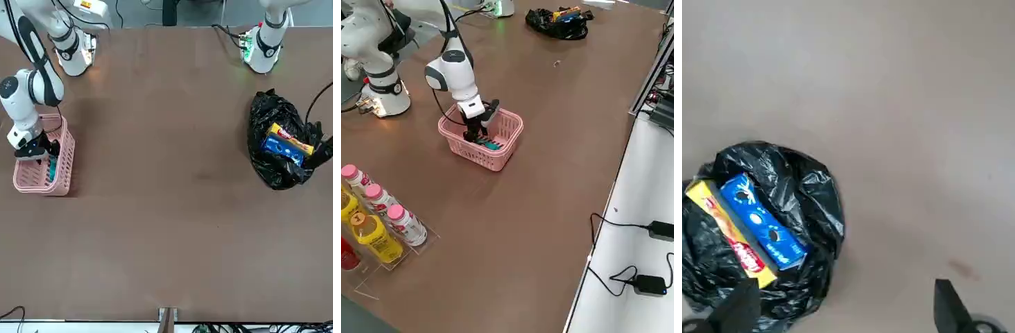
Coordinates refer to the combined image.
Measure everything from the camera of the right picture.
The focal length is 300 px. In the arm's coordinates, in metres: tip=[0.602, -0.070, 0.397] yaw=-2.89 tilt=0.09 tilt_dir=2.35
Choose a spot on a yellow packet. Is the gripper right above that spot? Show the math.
Yellow packet: at (732, 233)
Going straight down, the gripper lands at: (853, 171)
Gap right in the image ≈ -0.193 m
Gap up in the image ≈ -0.086 m
Image right, in the arm's axes = (cos(yaw), sin(yaw)) = (cos(-2.89), sin(-2.89)) = (-0.969, -0.249)
Image up, in the arm's axes = (-sin(yaw), cos(yaw)) = (0.249, -0.969)
Move = gap right * image right + gap up * image up = -0.193 * (-0.969, -0.249) + (-0.086) * (0.249, -0.969) = (0.166, 0.131) m
Goal = tip + move = (0.602, -0.070) + (0.166, 0.131) = (0.768, 0.061) m
Distance to move = sqrt(0.166^2 + 0.131^2) = 0.211 m
Lined up (within 0.02 m)? 0.211 >= 0.02, so no
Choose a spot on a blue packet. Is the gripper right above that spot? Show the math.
Blue packet: at (763, 221)
Going straight down, the gripper lands at: (853, 171)
Gap right in the image ≈ -0.153 m
Gap up in the image ≈ -0.075 m
Image right, in the arm's axes = (cos(yaw), sin(yaw)) = (cos(-2.89), sin(-2.89)) = (-0.969, -0.249)
Image up, in the arm's axes = (-sin(yaw), cos(yaw)) = (0.249, -0.969)
Move = gap right * image right + gap up * image up = -0.153 * (-0.969, -0.249) + (-0.075) * (0.249, -0.969) = (0.130, 0.111) m
Goal = tip + move = (0.602, -0.070) + (0.130, 0.111) = (0.732, 0.041) m
Distance to move = sqrt(0.130^2 + 0.111^2) = 0.171 m
Lined up (within 0.02 m)? 0.171 >= 0.02, so no
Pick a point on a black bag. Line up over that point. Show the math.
Black bag: at (802, 184)
Going straight down, the gripper lands at: (853, 171)
Gap right in the image ≈ -0.085 m
Gap up in the image ≈ -0.015 m
Image right, in the arm's axes = (cos(yaw), sin(yaw)) = (cos(-2.89), sin(-2.89)) = (-0.969, -0.249)
Image up, in the arm's axes = (-sin(yaw), cos(yaw)) = (0.249, -0.969)
Move = gap right * image right + gap up * image up = -0.085 * (-0.969, -0.249) + (-0.015) * (0.249, -0.969) = (0.079, 0.036) m
Goal = tip + move = (0.602, -0.070) + (0.079, 0.036) = (0.681, -0.034) m
Distance to move = sqrt(0.079^2 + 0.036^2) = 0.087 m
Lined up before moving (within 0.02 m)? 0.087 >= 0.02, so no
